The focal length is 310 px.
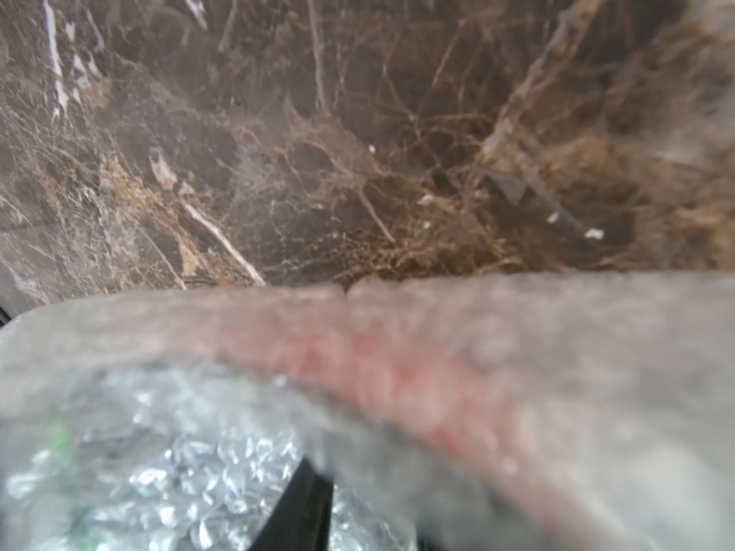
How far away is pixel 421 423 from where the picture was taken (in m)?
0.08

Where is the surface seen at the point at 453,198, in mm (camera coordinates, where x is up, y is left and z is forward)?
(19, -23, 81)

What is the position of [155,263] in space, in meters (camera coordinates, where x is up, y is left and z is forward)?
(0.005, 0.102, 0.150)

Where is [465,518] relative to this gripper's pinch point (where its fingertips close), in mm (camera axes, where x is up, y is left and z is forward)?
(2, -19, -30)

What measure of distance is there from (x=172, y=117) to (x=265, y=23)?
5.3cm

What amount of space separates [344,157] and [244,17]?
0.160 ft

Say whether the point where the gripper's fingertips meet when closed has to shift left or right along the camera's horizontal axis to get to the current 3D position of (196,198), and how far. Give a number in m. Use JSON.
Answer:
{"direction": "left", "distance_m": 0.070}

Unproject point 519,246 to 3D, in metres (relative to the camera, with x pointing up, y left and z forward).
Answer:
(0.007, -0.038, 0.077)

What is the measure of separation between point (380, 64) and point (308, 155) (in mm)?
32

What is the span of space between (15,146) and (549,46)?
261 mm

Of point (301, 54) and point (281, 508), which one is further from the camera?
point (301, 54)

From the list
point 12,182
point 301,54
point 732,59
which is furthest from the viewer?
point 12,182

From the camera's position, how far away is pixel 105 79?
12.6 cm

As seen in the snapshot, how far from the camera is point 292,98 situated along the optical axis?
9.2 centimetres

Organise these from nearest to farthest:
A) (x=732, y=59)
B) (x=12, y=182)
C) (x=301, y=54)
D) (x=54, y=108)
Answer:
(x=732, y=59) < (x=301, y=54) < (x=54, y=108) < (x=12, y=182)

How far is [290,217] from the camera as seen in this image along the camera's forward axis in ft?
0.35

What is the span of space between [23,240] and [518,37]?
0.30 meters

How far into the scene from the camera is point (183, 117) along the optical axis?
11.3 centimetres

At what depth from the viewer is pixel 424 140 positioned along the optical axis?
80mm

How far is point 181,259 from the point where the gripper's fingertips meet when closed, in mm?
111

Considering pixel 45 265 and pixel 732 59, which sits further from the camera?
pixel 45 265

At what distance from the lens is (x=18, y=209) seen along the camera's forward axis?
0.20 m

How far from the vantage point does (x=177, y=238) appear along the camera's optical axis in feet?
0.45

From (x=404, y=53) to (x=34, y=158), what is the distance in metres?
0.21

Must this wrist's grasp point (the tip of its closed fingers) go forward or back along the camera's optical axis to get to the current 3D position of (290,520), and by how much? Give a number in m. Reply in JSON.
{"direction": "back", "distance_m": 0.032}

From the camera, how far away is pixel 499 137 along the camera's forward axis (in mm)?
72

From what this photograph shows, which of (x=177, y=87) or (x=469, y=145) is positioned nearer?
(x=469, y=145)
